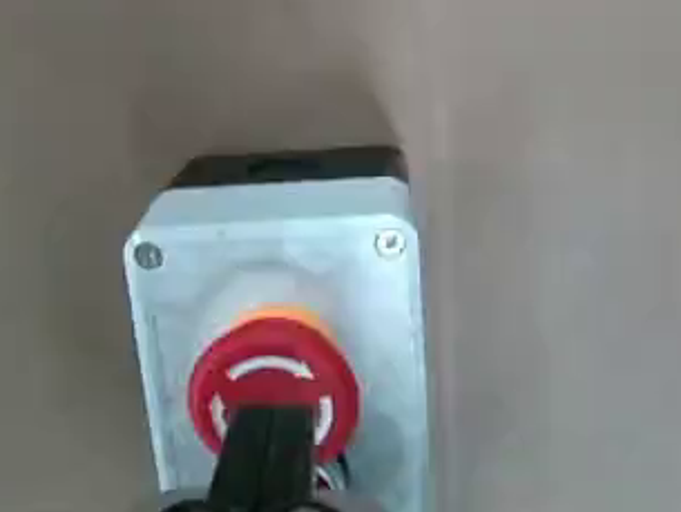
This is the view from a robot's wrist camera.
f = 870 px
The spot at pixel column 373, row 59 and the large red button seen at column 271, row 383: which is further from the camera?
spot at pixel column 373, row 59
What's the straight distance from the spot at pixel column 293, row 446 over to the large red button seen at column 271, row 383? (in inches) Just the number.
2.4
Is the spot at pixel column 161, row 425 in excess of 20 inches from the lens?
nope
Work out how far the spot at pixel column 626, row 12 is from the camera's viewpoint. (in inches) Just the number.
9.7
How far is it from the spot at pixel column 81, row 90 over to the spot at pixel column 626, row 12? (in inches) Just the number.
6.5
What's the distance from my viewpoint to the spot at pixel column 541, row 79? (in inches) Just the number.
10.0
